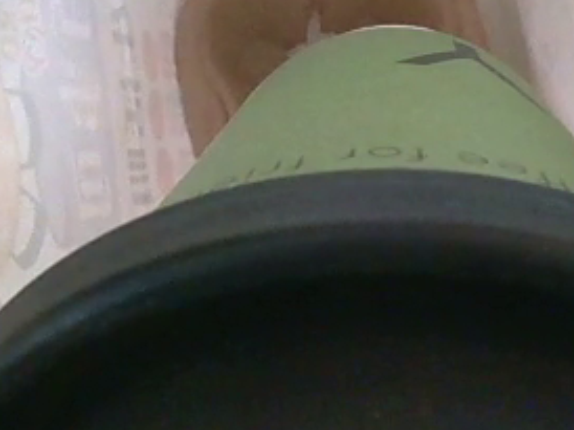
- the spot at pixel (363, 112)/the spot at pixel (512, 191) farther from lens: spot at pixel (363, 112)
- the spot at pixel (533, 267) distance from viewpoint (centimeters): 5.9
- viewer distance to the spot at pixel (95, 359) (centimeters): 6.8
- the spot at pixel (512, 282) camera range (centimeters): 6.1
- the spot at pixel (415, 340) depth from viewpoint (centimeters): 6.1
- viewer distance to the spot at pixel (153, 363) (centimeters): 6.6
